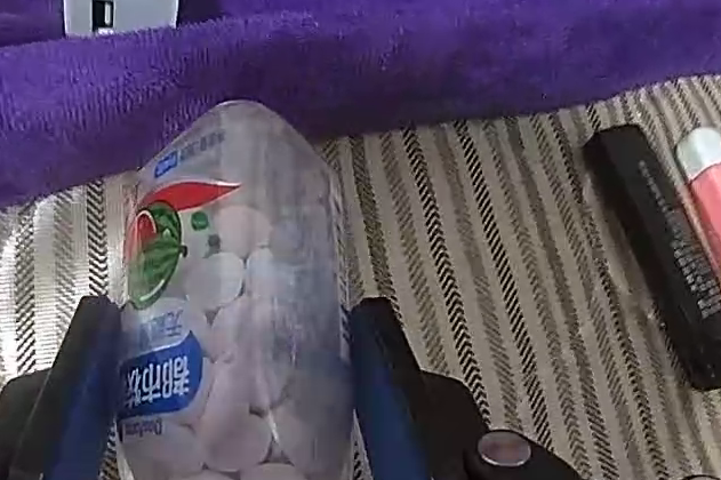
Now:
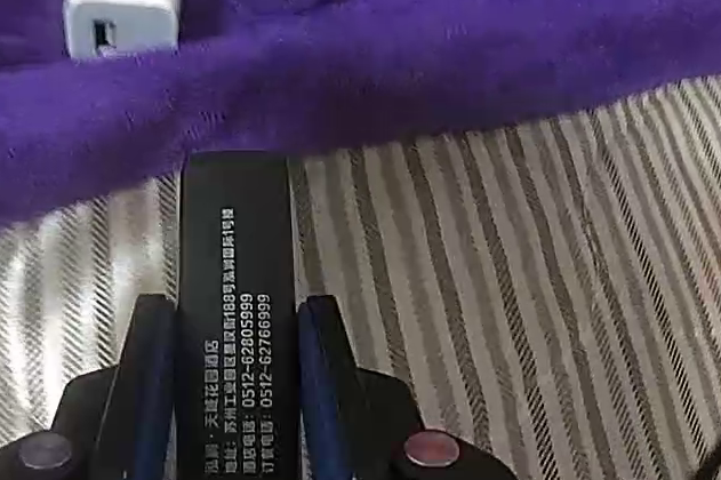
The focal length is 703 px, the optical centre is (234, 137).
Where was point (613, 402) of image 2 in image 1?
[612, 397]
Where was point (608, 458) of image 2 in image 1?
[608, 453]
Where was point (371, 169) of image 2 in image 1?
[372, 157]
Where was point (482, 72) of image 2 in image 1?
[486, 61]
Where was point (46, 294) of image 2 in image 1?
[40, 280]
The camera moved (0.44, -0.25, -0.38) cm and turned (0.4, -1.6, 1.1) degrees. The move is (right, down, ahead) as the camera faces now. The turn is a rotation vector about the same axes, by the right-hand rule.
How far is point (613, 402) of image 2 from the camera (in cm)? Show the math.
Same point in image 1: (612, 397)
Lens distortion: too large to triangulate
Depth ~ 14.6 cm
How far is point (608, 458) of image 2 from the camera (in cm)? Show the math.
Same point in image 1: (608, 453)
Lens distortion: too large to triangulate
Depth ~ 13.8 cm
